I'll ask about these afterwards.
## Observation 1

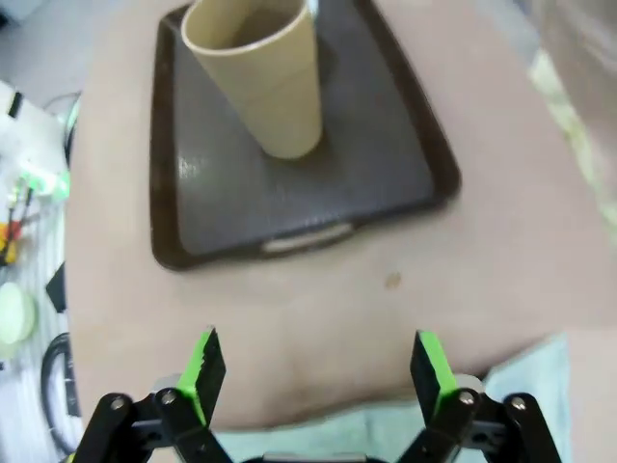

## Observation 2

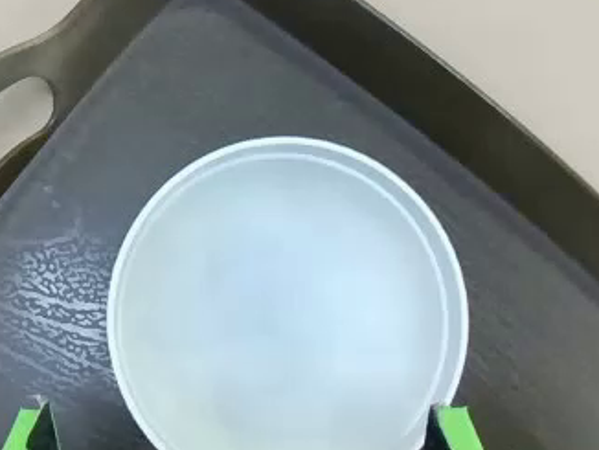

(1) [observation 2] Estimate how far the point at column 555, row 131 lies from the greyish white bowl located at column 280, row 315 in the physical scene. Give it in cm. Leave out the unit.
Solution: 16.6
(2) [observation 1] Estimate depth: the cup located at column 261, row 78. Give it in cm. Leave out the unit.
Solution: 20.4
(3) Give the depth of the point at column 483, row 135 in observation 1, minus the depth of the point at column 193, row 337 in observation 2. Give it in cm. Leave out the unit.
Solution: 8.7
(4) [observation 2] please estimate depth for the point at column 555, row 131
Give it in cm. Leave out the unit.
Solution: 30.3
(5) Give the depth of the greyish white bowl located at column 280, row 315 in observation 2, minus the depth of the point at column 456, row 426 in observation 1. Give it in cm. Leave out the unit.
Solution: 15.6
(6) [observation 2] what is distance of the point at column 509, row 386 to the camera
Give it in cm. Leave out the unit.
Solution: 27.0
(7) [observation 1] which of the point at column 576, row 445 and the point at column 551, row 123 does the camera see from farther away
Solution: point at column 551, row 123
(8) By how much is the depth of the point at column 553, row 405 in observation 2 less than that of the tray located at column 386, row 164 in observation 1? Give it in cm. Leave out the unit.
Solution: 4.4
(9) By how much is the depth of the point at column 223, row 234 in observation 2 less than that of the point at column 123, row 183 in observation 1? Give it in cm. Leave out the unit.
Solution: 13.6
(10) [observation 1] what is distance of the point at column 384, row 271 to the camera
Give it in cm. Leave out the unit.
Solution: 29.6
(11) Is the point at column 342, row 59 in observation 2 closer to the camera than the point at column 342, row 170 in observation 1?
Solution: yes
